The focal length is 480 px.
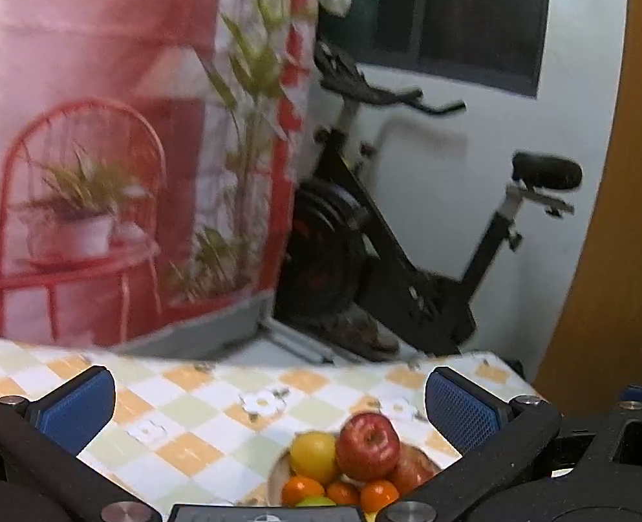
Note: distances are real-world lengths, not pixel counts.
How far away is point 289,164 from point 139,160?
1.789 feet

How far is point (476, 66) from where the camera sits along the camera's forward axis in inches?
61.28

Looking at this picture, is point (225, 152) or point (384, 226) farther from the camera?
point (384, 226)

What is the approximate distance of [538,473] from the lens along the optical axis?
0.085m

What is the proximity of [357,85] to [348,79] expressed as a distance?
0.257ft

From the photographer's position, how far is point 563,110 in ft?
4.378

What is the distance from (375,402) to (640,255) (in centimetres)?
62.6

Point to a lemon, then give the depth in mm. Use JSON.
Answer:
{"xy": [312, 456], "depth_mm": 442}

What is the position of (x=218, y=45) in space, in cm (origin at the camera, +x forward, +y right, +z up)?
(106.2, -23.7, 51.8)

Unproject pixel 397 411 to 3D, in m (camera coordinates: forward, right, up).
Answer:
(0.615, 0.105, -0.198)

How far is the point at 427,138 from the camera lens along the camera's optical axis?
161.6 centimetres

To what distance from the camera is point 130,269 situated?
1.066 m

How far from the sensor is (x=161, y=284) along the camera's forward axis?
1.171m

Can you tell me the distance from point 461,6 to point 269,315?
131.0cm

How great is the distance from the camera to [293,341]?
5.333 feet

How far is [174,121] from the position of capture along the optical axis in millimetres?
1038

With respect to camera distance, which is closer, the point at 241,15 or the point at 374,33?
the point at 241,15

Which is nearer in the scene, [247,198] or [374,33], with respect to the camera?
[247,198]
